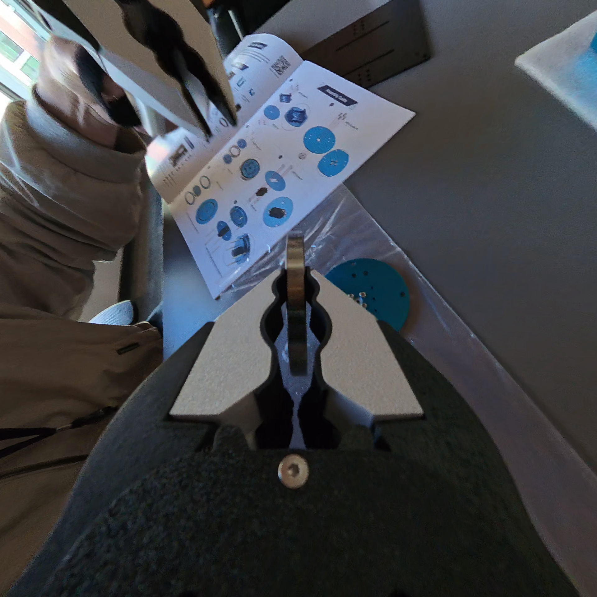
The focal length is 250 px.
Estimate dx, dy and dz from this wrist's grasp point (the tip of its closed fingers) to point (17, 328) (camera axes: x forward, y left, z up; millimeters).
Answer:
(147, 335, -51)

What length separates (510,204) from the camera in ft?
0.618

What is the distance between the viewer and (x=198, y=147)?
386 millimetres

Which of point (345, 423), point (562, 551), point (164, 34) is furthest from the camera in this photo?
point (164, 34)

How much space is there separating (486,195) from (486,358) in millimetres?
127

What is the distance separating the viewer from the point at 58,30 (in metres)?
0.138

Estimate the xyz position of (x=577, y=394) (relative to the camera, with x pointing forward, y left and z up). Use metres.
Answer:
(0.144, -0.160, -0.055)

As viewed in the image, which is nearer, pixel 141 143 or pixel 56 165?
pixel 56 165

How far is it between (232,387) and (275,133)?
0.356 meters

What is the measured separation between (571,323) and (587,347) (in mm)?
15

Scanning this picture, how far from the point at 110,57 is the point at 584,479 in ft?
1.118

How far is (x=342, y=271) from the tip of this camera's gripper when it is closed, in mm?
86

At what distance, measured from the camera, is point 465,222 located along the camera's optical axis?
199 mm

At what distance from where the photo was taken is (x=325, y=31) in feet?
1.156

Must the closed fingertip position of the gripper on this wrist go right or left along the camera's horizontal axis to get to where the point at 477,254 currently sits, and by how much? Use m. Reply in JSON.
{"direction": "right", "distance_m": 0.135}

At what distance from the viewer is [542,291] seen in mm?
165

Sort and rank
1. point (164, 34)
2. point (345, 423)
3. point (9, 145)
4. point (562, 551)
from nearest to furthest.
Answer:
point (345, 423), point (562, 551), point (164, 34), point (9, 145)

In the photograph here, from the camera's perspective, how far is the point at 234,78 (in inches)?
15.16

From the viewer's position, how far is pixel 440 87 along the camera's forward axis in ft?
0.805

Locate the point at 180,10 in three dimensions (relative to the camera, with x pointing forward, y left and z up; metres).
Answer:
(0.153, 0.072, 0.176)

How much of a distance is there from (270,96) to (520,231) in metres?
0.362

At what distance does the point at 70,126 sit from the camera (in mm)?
259

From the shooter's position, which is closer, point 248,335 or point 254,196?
point 248,335

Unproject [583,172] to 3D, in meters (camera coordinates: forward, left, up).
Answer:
(0.174, -0.198, 0.088)

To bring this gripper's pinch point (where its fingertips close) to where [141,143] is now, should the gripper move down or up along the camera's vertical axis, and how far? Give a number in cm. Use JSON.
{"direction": "up", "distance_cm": 17.9}

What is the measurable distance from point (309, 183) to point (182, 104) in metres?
0.162

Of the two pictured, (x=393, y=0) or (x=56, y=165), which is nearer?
(x=56, y=165)
